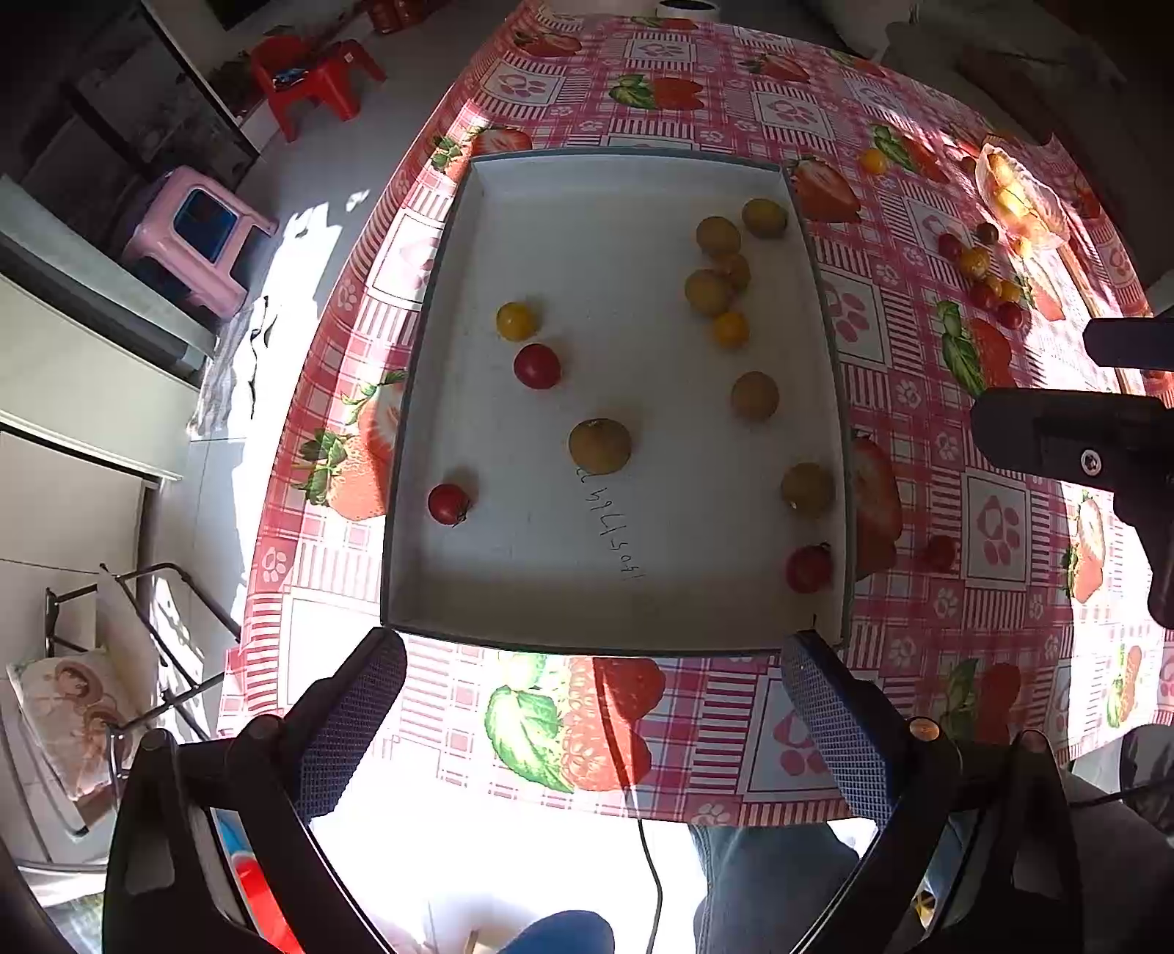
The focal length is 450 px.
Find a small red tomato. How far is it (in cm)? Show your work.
Location: (536, 365)
Opposite edges: (520, 350), (555, 384)
Span in the image = √((555 - 520)² + (384 - 350)²) = 49 px
Actual span ≈ 2.4 cm
Depth = focal length × actual span / span in the image = 450 × 2.4 / 49 = 22.0 cm
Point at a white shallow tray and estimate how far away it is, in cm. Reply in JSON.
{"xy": [580, 233], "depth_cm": 24.7}
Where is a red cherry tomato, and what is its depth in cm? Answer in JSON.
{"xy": [808, 568], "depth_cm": 19.0}
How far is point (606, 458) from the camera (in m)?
0.200
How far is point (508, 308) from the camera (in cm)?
21.9
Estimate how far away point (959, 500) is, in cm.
20.6
